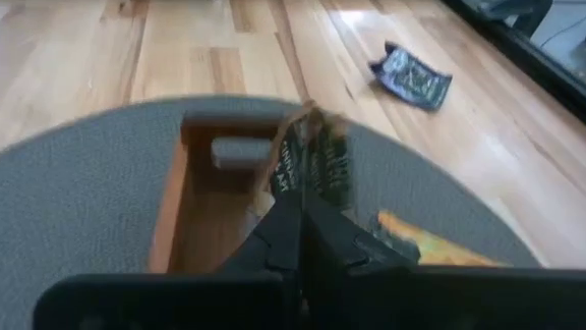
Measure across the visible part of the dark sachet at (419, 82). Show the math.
Real size ≈ 6.6 cm
Endpoints: (381, 61), (444, 97)
Apparent size = √((444 − 381)² + (97 − 61)²) = 73 px
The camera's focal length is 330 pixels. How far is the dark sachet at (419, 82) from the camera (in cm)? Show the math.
Distance = focal length × real size ÷ apparent size = 330 × 6.6 ÷ 73 = 29.8 cm
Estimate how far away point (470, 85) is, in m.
0.318
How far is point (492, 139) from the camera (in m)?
0.266
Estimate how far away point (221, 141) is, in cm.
17.0
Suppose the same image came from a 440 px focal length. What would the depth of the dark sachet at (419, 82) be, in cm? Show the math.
Distance = focal length × real size ÷ apparent size = 440 × 6.6 ÷ 73 = 39.8 cm
